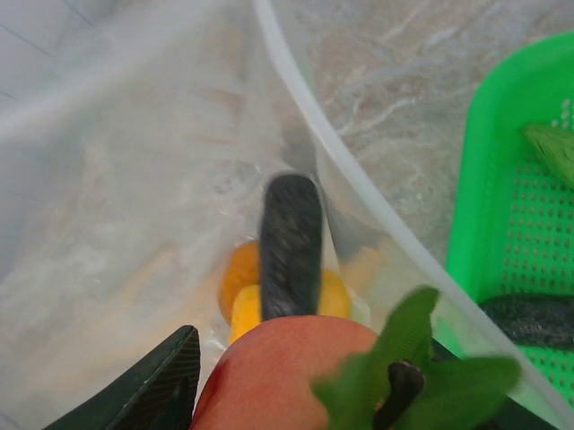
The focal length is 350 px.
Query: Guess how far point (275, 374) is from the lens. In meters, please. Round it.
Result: Its depth is about 0.07 m.
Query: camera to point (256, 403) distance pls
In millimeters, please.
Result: Approximately 70 mm.
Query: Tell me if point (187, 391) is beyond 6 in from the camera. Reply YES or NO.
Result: NO
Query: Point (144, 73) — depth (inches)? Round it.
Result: 20 in.
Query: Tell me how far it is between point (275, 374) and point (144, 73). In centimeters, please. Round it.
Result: The distance is about 53 cm.
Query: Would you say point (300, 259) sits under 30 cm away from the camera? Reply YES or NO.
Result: YES
